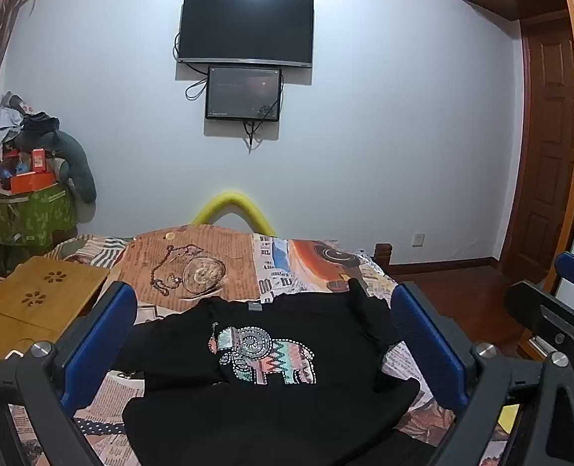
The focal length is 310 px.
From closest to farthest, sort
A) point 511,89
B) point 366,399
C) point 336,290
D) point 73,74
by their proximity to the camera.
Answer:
1. point 366,399
2. point 336,290
3. point 73,74
4. point 511,89

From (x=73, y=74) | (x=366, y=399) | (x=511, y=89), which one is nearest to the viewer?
(x=366, y=399)

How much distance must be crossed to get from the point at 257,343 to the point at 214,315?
0.440ft

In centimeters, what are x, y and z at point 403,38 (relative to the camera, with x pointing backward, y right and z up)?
(-153.1, 76.3, 118.8)

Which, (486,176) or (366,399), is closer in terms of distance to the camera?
(366,399)

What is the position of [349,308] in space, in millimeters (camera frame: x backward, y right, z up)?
(-658, 139, -168)

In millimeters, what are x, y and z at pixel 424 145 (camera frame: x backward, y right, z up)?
(-1786, 904, 543)

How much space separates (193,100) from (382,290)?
137.6 centimetres

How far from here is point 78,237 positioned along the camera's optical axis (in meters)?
1.087

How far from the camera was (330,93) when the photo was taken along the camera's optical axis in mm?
1604

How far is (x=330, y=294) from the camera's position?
706 millimetres

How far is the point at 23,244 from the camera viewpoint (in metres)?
1.203

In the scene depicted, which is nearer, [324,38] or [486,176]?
[324,38]

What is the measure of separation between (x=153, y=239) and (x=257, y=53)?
1.119m

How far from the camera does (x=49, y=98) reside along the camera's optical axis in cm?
135.4

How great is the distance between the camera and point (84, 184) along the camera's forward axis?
4.917 ft

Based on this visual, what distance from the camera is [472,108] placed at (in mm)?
1745

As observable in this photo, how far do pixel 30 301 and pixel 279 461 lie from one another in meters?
0.780

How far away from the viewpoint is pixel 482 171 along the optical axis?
191.8cm

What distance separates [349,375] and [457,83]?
6.630ft

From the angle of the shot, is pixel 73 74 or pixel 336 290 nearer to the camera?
pixel 336 290

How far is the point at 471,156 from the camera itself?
1.864 metres

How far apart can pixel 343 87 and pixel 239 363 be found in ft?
5.244
